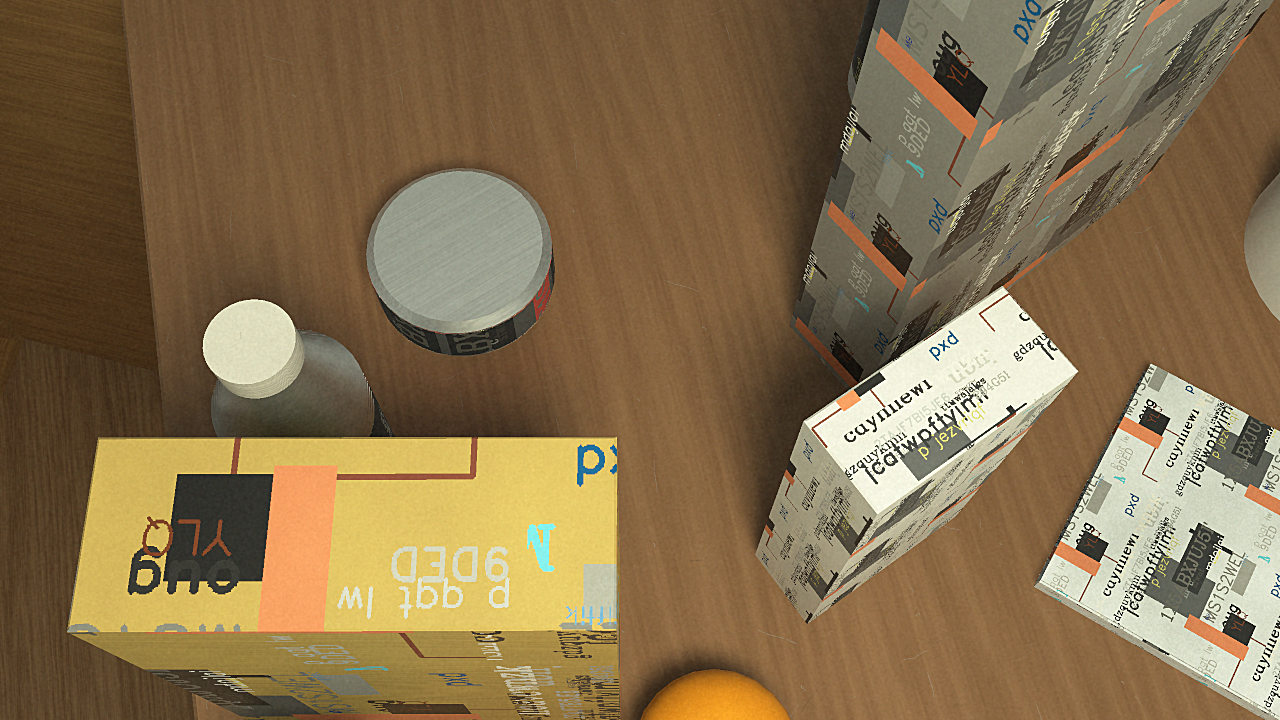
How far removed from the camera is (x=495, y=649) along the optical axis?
400mm

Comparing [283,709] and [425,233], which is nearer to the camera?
[283,709]

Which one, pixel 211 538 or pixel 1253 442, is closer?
pixel 211 538

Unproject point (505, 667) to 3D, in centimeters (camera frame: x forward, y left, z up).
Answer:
(43.0, 4.4, -10.0)

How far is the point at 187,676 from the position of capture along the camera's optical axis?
0.44 metres

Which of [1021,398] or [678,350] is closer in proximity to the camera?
[1021,398]

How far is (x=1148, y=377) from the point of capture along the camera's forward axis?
607 millimetres

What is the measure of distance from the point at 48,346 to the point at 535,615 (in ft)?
4.77

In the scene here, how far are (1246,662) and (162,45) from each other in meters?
0.59

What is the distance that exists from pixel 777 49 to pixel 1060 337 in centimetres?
20.7

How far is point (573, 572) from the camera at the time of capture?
37.8cm

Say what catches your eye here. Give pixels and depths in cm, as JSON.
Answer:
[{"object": "box", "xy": [907, 450], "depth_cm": 41.8}]

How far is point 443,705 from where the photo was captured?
1.678ft

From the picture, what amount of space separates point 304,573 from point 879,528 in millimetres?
189

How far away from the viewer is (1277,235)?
2.003 ft

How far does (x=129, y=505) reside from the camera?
1.262ft

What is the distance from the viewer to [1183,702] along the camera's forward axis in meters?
0.56

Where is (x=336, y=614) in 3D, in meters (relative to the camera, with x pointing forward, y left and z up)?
(0.373, 0.086, -0.072)
